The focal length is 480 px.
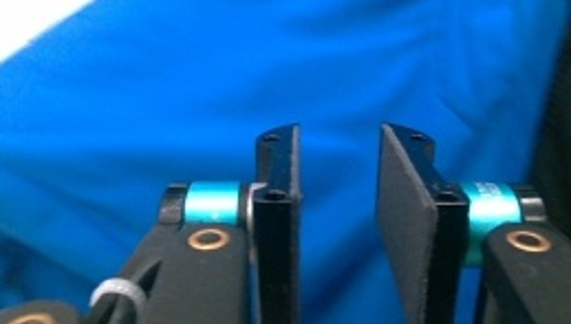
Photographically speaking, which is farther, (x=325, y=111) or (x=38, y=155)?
(x=325, y=111)

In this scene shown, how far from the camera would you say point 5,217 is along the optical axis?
141 millimetres

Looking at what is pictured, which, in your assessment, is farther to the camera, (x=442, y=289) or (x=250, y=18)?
(x=250, y=18)

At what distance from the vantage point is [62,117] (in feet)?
0.543

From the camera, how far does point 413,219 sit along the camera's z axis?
83 mm

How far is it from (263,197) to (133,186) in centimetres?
9.2

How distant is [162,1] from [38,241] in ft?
0.348

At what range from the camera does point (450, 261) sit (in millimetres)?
77

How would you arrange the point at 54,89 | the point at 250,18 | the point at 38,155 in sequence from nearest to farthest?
the point at 38,155 < the point at 54,89 < the point at 250,18

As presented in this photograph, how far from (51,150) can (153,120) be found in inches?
1.35

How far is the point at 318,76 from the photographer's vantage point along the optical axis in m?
0.183

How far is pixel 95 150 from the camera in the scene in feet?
0.525

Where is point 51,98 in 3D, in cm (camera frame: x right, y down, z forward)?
(-8.2, -2.3, 17.0)

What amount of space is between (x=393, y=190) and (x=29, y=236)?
0.357 feet

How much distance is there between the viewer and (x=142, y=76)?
0.180 meters

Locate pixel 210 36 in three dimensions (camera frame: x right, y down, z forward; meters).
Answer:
(-0.030, -0.050, 0.191)

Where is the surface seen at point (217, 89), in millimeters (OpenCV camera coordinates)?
(-25, -27, 179)

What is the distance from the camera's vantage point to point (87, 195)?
0.154 meters

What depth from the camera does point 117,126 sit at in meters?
0.167

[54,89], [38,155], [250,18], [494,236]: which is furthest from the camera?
[250,18]

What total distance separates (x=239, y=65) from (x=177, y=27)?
1.20 inches

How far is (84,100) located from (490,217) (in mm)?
143

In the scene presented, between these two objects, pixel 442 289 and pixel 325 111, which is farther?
pixel 325 111
